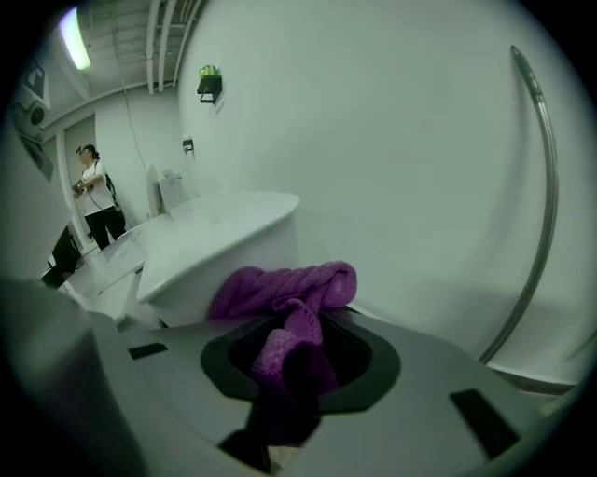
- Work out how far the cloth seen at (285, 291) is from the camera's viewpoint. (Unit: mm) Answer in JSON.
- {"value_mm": 101}
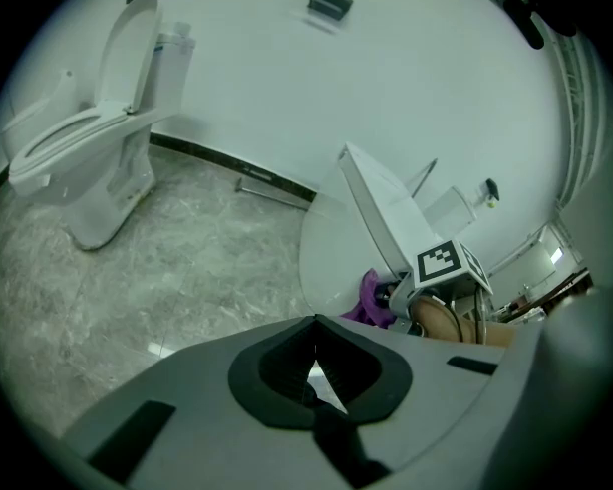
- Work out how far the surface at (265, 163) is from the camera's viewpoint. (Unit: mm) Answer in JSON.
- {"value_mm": 894}
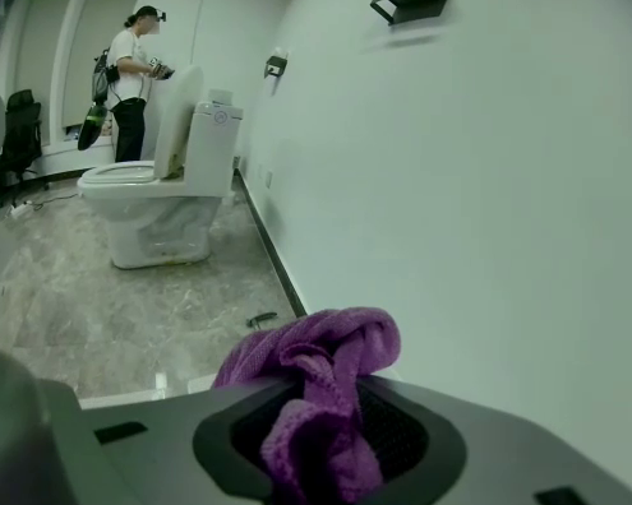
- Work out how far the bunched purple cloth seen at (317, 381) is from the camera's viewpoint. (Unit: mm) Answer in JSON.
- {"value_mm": 82}
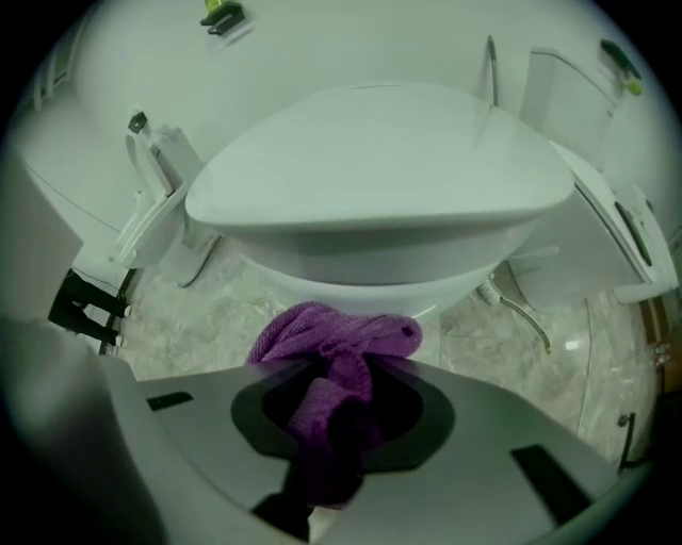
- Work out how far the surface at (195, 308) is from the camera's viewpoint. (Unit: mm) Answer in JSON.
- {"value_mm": 643}
